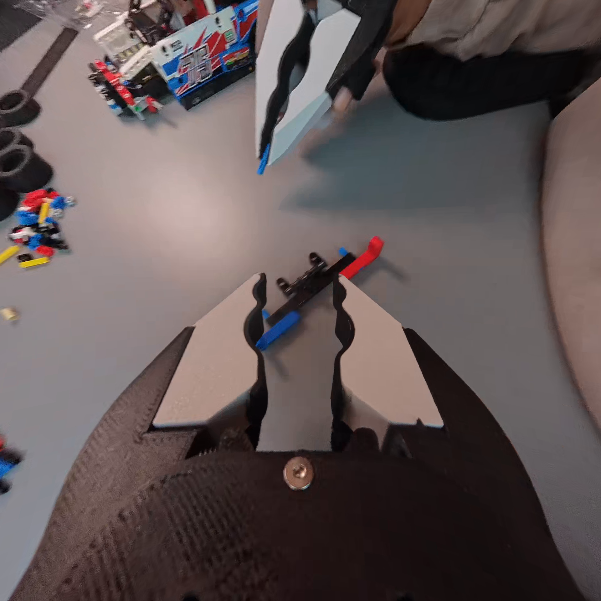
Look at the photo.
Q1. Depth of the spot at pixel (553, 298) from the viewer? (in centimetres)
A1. 17.8cm

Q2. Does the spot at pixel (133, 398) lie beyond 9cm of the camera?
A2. no

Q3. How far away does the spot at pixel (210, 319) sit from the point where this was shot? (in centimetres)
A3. 9.8cm

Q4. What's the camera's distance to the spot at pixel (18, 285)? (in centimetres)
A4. 22.5cm

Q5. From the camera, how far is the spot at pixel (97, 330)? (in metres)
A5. 0.204m

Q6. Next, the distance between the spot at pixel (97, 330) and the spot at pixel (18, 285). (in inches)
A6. 3.8in

